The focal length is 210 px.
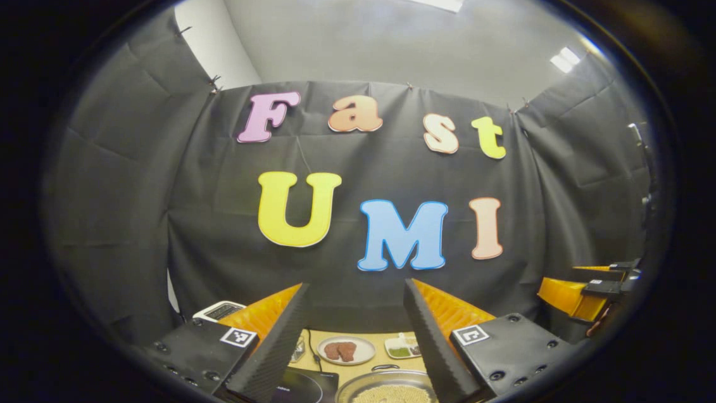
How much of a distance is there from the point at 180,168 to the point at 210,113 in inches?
16.54

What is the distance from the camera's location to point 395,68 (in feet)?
6.603

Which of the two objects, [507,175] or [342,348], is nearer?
[342,348]

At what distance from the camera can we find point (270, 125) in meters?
0.880

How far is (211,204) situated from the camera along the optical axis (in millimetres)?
754

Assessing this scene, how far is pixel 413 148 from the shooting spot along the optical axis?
34.10 inches

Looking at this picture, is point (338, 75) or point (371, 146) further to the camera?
point (338, 75)

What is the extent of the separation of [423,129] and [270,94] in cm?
86.9

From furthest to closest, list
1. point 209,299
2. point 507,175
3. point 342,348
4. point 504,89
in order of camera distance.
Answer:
point 504,89 → point 507,175 → point 209,299 → point 342,348

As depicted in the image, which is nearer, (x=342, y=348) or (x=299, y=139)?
(x=342, y=348)

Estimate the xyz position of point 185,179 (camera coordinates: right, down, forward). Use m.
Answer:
(-0.868, -0.118, 0.733)

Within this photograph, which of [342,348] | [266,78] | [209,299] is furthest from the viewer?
[266,78]

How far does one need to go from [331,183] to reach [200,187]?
0.653m

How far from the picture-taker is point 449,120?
92.5cm

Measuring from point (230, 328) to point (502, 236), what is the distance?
106.6 centimetres

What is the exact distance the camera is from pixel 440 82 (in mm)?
2062

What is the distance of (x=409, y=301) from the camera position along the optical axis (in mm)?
131

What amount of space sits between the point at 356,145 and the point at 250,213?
1.872 ft

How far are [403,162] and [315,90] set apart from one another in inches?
26.22

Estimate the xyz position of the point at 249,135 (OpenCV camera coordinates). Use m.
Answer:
(-0.540, -0.368, 0.851)

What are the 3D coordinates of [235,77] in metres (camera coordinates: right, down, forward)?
(-1.442, -1.660, 1.624)

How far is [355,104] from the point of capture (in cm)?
92.2

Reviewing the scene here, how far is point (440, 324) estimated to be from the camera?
8.4 cm
